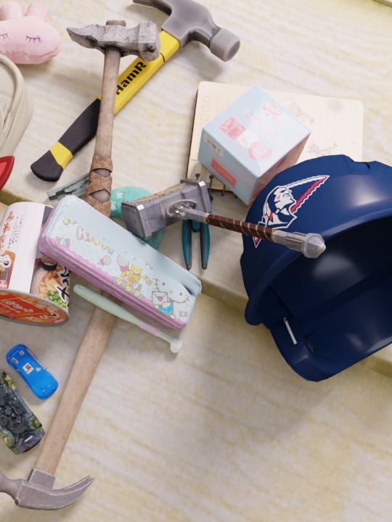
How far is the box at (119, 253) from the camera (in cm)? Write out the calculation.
Endpoints: (48, 217), (194, 307)
Physical size ≈ 20.4 cm
Size in the image = √((194 − 48)² + (307 − 217)²) = 172 px
Focal length ≈ 670 px
Distance from the camera = focal length × physical size ÷ size in the image = 670 × 20.4 ÷ 172 = 79.5 cm
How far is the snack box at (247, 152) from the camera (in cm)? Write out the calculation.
Endpoints: (284, 107), (218, 179)
Physical size ≈ 11.9 cm
Size in the image = √((284 − 218)² + (179 − 107)²) = 98 px
Distance from the camera = focal length × physical size ÷ size in the image = 670 × 11.9 ÷ 98 = 81.4 cm
